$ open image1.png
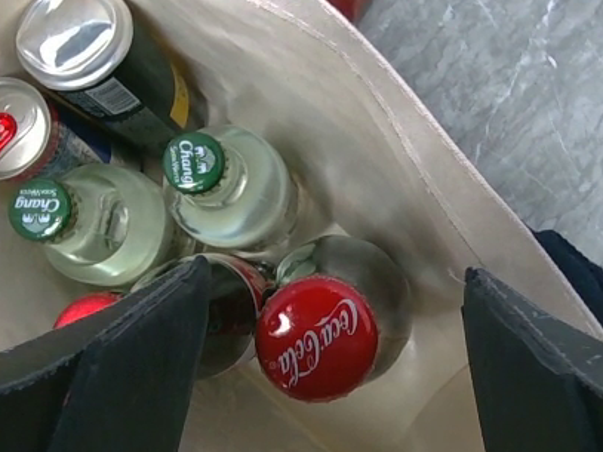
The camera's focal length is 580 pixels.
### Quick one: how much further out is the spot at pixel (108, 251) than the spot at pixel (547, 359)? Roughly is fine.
0.21 metres

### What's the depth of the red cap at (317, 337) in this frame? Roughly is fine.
0.12 metres

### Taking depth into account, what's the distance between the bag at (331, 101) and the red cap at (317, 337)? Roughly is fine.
0.13 metres

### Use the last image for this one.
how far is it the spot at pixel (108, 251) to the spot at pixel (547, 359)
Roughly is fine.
0.25 metres

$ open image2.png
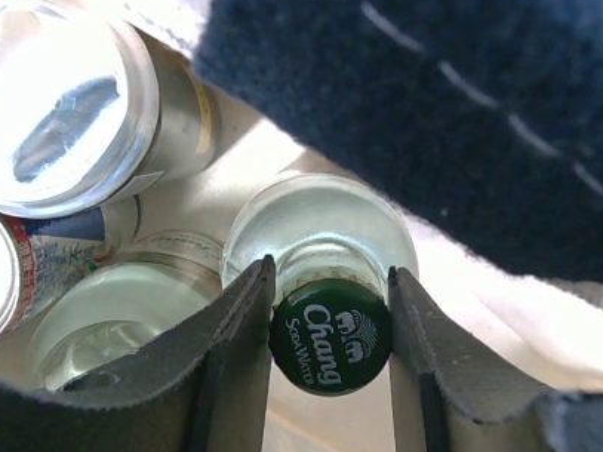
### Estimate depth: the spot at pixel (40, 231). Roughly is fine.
0.17 metres

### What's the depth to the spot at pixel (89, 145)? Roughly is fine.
0.14 metres

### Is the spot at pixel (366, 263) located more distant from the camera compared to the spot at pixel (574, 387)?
no

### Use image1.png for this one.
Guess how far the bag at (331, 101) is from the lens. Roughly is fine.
0.23 metres

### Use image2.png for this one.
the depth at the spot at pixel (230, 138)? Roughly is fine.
0.28 metres

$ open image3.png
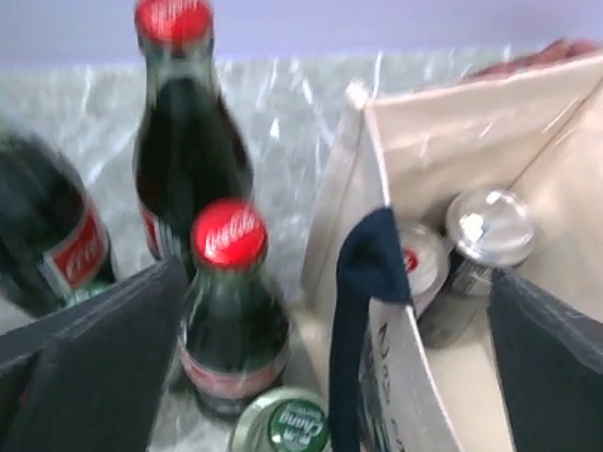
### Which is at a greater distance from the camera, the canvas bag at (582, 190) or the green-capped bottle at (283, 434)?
the canvas bag

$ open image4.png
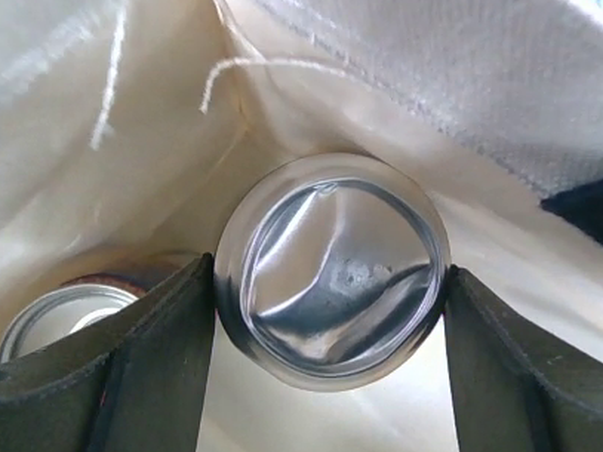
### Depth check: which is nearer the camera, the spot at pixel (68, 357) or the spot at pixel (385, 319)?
the spot at pixel (68, 357)

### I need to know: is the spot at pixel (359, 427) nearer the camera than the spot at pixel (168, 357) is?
no

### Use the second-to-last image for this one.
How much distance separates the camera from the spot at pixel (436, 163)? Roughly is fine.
0.28 metres

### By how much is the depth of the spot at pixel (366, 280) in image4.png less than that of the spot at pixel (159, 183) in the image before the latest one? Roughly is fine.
0.15 metres

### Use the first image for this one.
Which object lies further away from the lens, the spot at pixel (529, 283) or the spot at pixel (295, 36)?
the spot at pixel (295, 36)

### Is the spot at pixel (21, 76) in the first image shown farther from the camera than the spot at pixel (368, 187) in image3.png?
yes

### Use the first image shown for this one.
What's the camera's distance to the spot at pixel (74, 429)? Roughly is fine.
0.08 metres

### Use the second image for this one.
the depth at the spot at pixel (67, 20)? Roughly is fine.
0.13 metres

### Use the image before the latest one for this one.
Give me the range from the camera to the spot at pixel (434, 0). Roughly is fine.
0.56 metres

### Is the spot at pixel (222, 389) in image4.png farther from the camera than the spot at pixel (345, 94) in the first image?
yes

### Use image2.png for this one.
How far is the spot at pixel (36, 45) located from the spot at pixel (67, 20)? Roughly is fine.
0.01 metres

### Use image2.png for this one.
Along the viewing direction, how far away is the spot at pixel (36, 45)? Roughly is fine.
0.13 metres

